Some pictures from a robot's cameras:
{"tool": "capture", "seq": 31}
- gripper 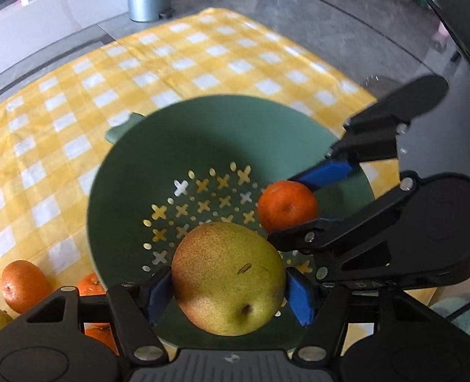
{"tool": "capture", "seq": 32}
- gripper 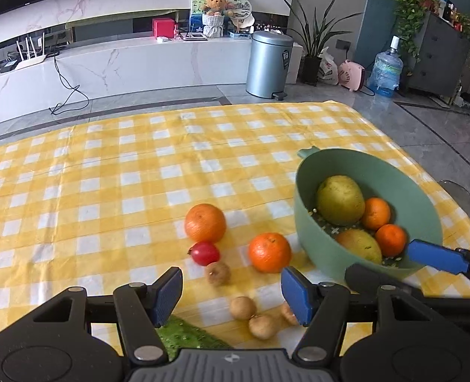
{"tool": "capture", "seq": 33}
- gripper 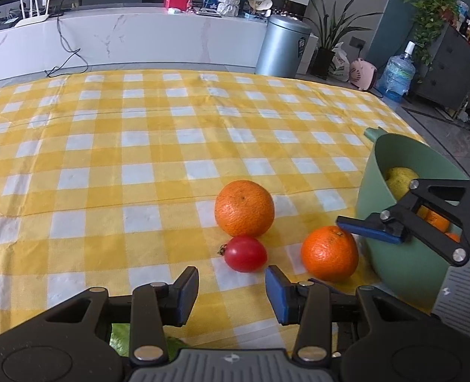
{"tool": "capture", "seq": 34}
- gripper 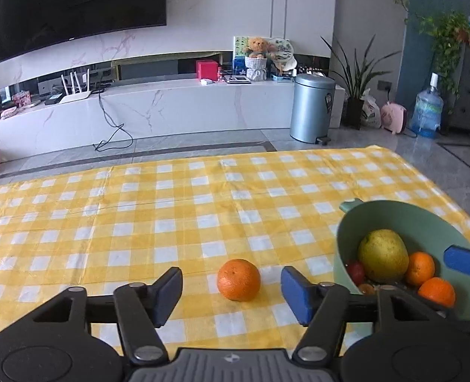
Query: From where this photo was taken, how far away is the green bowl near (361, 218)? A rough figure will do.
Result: The green bowl near (361, 218) sits about 31 cm away.
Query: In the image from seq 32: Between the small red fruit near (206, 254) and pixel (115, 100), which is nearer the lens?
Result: The small red fruit near (206, 254), I think.
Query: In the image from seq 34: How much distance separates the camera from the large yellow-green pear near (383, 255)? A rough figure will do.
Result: Depth: 28 cm.
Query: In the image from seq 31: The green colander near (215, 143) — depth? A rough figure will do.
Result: Close to 25 cm.
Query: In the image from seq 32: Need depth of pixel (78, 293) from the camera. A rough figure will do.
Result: 8 cm or so.
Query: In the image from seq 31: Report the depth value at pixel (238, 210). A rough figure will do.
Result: I'd estimate 26 cm.
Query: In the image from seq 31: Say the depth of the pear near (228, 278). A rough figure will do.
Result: Estimated at 12 cm.
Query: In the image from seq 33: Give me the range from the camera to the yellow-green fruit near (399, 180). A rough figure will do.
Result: The yellow-green fruit near (399, 180) sits about 25 cm away.
